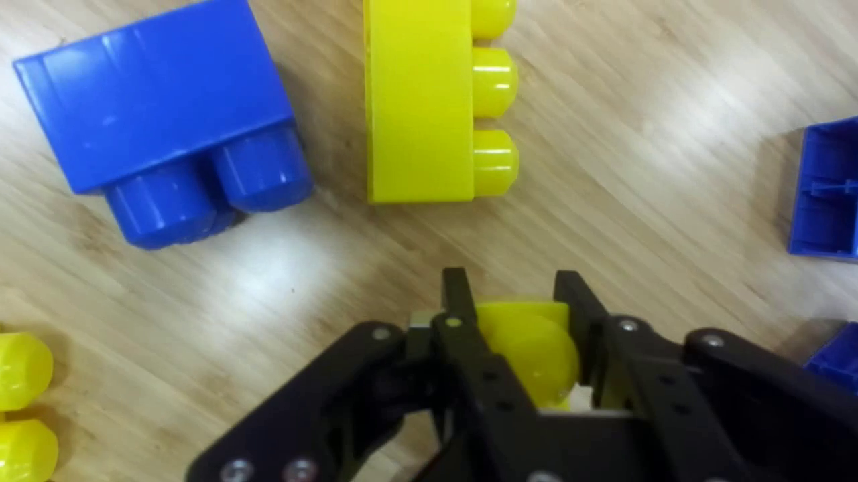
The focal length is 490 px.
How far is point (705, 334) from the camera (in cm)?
12.1
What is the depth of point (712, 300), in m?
0.237
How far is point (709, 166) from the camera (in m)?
0.234
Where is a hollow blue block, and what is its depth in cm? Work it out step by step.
Location: (827, 191)
Edge pixels: (823, 123), (823, 256)
Apparent span = 256 - 123 = 133 px
True span ~ 6.3 cm
Depth = focal length * true span / apparent span = 490 * 6.3 / 133 = 23.2 cm
